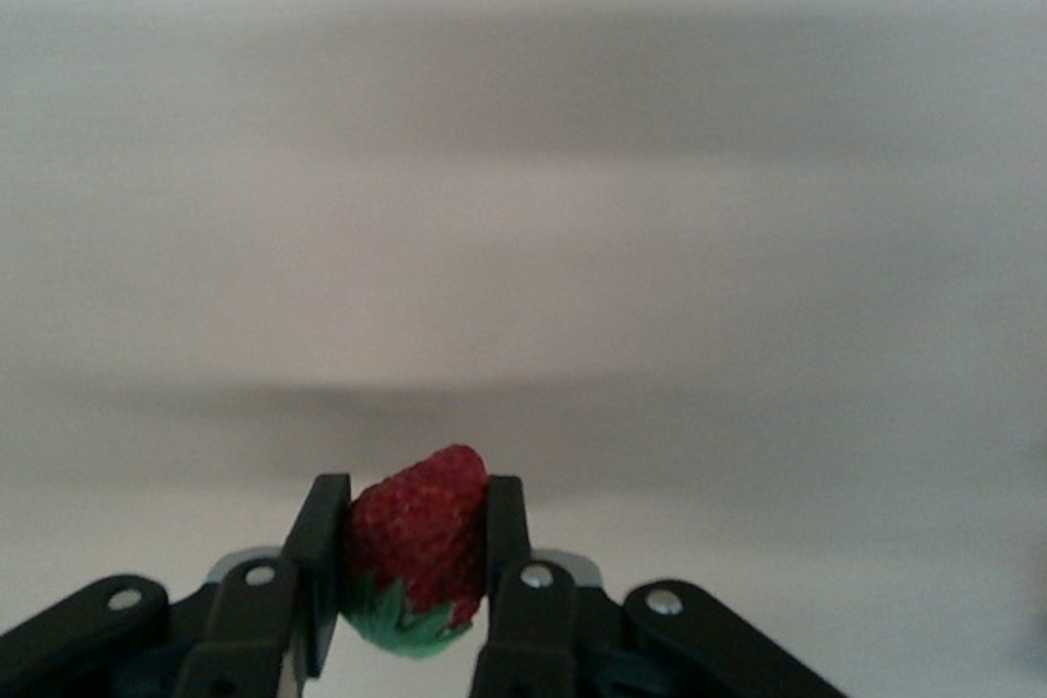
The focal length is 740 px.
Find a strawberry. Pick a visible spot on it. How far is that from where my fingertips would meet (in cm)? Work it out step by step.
Where the fingertips would meet: at (421, 519), depth ≈ 16.4 cm
Strawberry: at (416, 525), depth ≈ 13.2 cm
Ahead = object depth − fingertip depth = 13.2 − 16.4 = -3.2 cm
Right of the fingertips ≈ 0.1 cm
Down from the fingertips ≈ -1.1 cm
Straight-line distance = √(ahead² + right² + down²) = √((-3.2)² + 0.1² + (-1.1)²) = 3.4 cm
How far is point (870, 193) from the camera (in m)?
0.166
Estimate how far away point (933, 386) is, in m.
0.185
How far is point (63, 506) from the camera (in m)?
0.197
